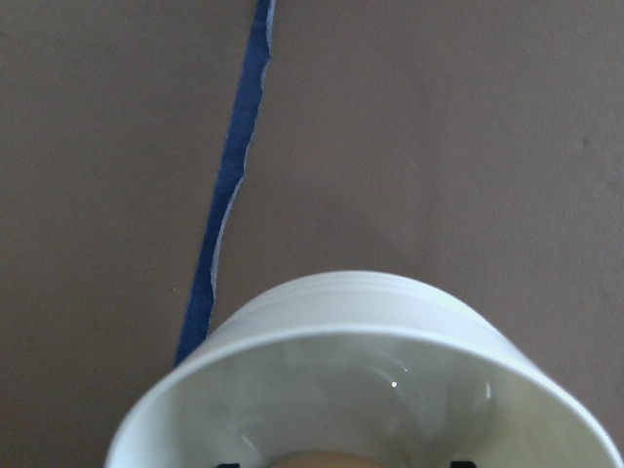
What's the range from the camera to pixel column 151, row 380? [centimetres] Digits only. 17.6
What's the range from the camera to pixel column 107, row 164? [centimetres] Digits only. 17.8
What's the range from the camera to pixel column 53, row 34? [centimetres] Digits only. 18.0
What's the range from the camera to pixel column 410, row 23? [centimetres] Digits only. 16.6
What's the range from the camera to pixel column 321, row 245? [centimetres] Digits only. 17.0
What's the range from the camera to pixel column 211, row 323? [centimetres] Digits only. 17.4
